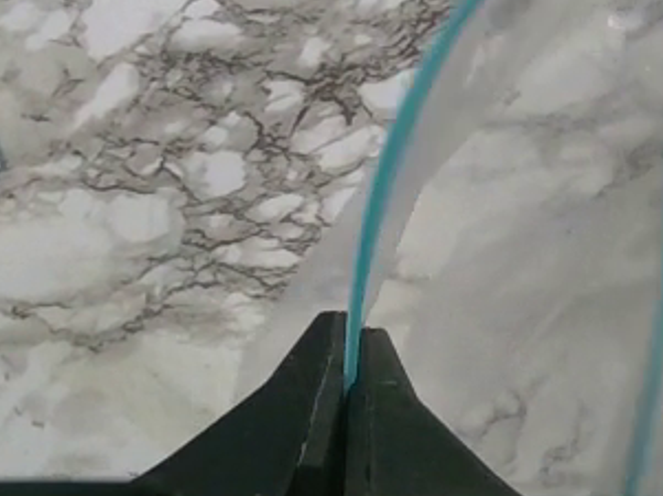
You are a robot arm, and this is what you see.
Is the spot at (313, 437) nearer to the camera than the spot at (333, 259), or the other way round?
The spot at (313, 437)

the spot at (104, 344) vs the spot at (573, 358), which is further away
The spot at (104, 344)

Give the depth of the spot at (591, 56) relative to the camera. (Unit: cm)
35.5 cm

